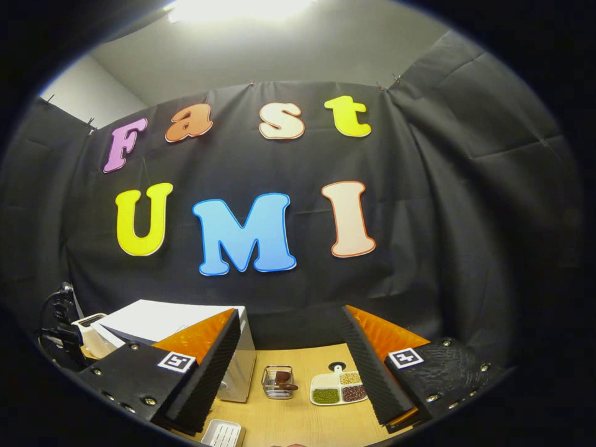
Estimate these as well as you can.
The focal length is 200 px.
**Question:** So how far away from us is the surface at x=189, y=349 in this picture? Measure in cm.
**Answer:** The depth is 7.2 centimeters.

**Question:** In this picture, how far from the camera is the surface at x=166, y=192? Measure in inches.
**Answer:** The camera is 24.1 inches from the surface at x=166, y=192.

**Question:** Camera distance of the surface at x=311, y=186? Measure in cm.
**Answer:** The depth is 70.9 centimeters.

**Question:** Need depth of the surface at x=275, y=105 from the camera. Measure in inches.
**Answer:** The surface at x=275, y=105 sits about 28.5 inches away.

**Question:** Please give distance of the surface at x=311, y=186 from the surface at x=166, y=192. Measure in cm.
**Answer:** Estimated: 54.8 centimeters.

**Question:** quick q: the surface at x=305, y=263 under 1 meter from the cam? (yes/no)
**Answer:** Yes.

